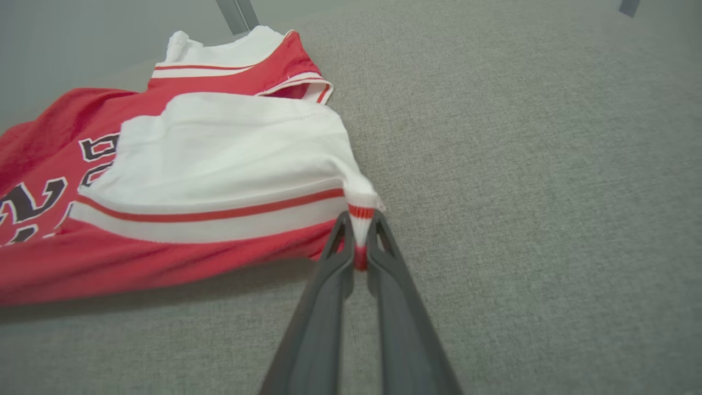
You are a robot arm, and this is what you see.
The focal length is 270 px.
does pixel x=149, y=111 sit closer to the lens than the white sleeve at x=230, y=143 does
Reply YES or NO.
NO

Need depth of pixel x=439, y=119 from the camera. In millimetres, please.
180 millimetres

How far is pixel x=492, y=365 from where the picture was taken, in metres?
0.107 metres

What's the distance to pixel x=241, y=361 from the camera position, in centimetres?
12.6 centimetres

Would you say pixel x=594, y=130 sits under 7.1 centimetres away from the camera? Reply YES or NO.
NO

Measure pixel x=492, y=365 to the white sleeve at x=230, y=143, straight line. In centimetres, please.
16.0 centimetres

